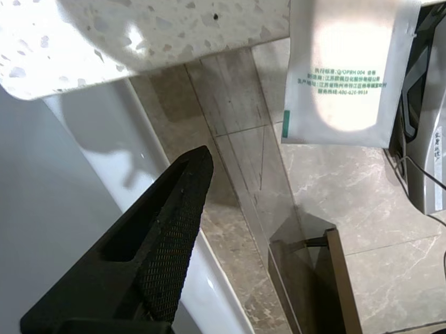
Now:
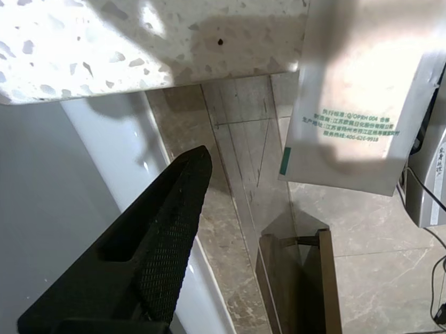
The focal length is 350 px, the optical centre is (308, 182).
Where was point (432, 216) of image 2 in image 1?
[436, 201]
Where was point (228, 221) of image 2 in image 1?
[236, 223]
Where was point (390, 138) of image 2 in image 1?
[378, 90]
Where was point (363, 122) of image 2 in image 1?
[352, 76]
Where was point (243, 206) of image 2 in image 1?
[250, 213]
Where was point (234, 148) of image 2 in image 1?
[234, 152]
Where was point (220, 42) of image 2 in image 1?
[215, 17]
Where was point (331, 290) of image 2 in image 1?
[345, 288]
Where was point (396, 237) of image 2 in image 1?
[403, 229]
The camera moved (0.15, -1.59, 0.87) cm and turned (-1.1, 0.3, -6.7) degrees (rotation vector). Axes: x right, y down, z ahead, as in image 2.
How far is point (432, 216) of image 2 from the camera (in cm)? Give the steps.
Match in image 1: (436, 201)
Lens distortion: small
Without the rotation = (436, 201) rotated by (1.1, -0.3, 6.7) degrees = (431, 209)
Disparity in y = 209 - 216 = -7 px, too small to triangulate
Estimated depth: about 86.0 cm
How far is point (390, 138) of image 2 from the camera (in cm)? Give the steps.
Match in image 1: (378, 90)
Lens distortion: small
Without the rotation = (378, 90) rotated by (1.1, -0.3, 6.7) degrees = (387, 92)
Disparity in y = 92 - 138 = -46 px
Pixels from centre = 92 - 182 = -90 px
Depth = (focal length * move down - pixels from centre * move ahead) / disparity = (350 * (-1.59) - (-90) * 0.87) / (-46) = (-556.5 - (-78.3)) / (-46) = -478.2 / (-46) = 10.4 cm
